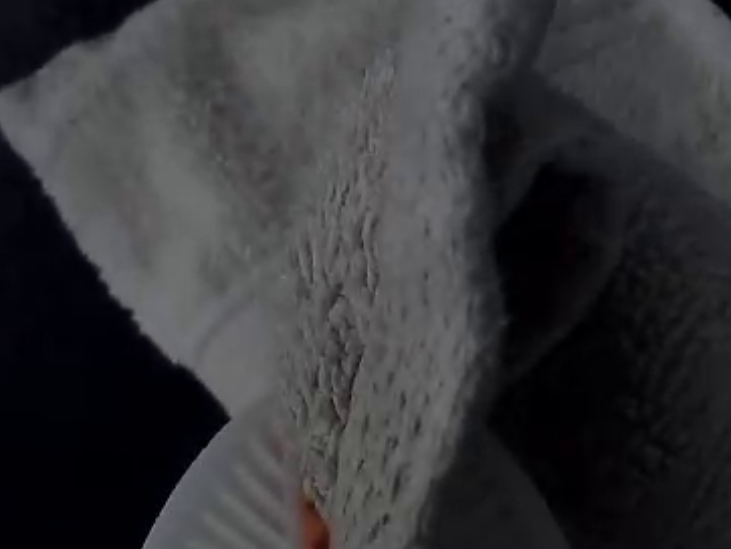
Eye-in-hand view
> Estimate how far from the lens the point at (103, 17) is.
273 mm
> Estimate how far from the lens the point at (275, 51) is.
209 mm
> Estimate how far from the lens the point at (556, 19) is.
198 mm
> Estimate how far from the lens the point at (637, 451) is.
149 mm
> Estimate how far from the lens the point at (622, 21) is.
195 mm
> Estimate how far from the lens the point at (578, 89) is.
194 mm
